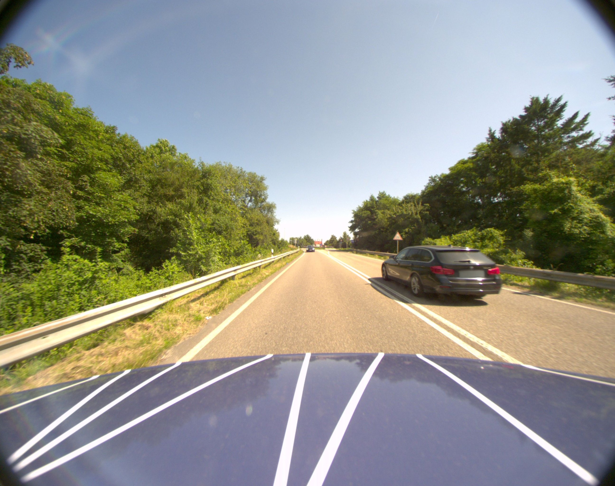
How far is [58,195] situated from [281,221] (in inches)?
1225

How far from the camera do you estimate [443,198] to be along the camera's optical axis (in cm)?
3424

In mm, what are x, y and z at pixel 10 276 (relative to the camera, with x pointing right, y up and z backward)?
(-9555, -998, -6915)

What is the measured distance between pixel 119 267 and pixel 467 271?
17.2m

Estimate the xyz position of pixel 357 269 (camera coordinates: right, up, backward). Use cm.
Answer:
(315, -157, -1384)

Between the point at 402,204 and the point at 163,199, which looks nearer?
the point at 163,199

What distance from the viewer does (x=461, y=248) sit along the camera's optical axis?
747 inches

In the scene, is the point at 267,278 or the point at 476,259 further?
the point at 267,278

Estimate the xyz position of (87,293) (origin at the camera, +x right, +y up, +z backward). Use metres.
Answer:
(-6.07, -1.31, -5.92)

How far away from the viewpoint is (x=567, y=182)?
12202 millimetres

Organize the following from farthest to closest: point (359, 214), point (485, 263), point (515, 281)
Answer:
point (359, 214) → point (485, 263) → point (515, 281)

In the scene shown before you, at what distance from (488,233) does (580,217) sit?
8032 mm

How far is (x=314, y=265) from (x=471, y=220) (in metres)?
27.2

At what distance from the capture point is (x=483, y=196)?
30.5m

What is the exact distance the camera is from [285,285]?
8872 mm

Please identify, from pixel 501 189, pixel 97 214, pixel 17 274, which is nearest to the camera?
pixel 17 274

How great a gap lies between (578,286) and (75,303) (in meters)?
13.2

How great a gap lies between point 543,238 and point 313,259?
18073mm

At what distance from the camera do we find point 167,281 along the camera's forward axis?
29.1 feet

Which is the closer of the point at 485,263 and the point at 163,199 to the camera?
the point at 485,263

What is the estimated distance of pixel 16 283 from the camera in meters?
6.74

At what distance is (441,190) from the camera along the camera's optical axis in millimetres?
34224

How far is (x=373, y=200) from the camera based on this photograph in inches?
1941
